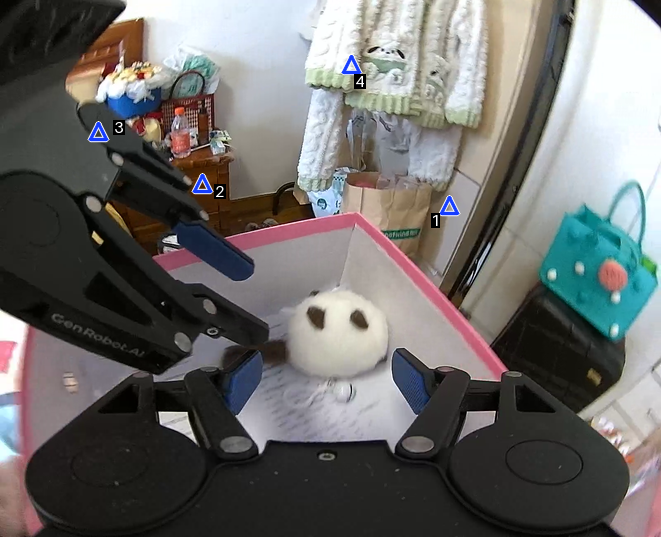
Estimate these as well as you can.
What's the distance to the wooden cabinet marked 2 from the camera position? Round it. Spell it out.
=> thirty-seven inches
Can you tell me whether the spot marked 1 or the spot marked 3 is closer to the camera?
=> the spot marked 3
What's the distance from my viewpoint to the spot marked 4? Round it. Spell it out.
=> twenty-four inches
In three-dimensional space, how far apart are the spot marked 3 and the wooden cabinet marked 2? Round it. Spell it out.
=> thirty-seven inches
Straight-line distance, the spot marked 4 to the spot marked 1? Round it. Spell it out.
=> twenty-eight inches
